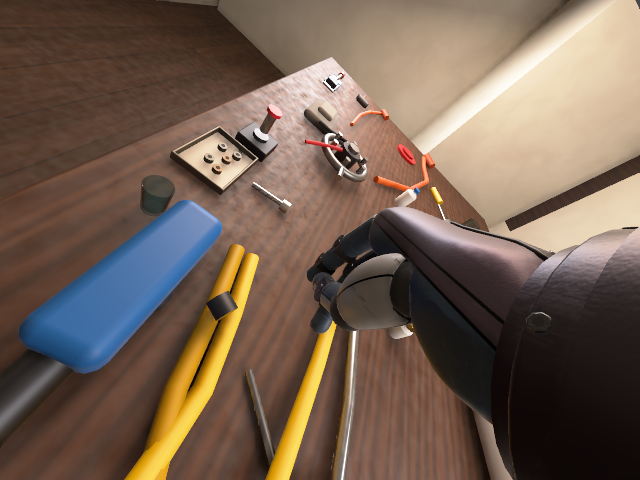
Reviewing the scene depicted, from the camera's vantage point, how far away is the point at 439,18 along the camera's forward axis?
2456 millimetres

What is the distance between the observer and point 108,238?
447 mm

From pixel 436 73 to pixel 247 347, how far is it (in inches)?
134.09

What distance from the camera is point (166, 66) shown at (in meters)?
1.873

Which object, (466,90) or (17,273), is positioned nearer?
(17,273)

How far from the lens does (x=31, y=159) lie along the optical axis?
106.2 centimetres

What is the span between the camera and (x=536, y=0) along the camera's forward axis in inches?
87.44

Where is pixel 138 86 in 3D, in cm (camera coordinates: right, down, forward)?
(-120.9, -102.3, 161.4)

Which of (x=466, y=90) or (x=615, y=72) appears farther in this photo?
(x=466, y=90)

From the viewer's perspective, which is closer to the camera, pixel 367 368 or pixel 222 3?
pixel 367 368

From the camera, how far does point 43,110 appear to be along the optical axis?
1188mm

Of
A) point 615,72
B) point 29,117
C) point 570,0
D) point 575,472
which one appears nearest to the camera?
point 575,472

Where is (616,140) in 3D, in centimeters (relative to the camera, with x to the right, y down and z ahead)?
(256.1, -85.9, 209.3)

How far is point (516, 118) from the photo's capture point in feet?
7.135

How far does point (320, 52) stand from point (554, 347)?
11.956 feet

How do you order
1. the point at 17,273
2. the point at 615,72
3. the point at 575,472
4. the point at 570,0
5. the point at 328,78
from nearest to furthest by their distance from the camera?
the point at 575,472 → the point at 17,273 → the point at 328,78 → the point at 615,72 → the point at 570,0

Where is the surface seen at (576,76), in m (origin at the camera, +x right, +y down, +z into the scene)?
(2.020, -1.287, 1.907)

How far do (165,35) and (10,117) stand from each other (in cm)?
152.4

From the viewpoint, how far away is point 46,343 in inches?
10.77

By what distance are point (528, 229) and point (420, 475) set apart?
2.785 meters

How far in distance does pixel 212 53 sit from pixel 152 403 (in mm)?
2969

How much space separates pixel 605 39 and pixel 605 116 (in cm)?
58.6

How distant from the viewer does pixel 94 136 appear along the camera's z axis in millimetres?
1277
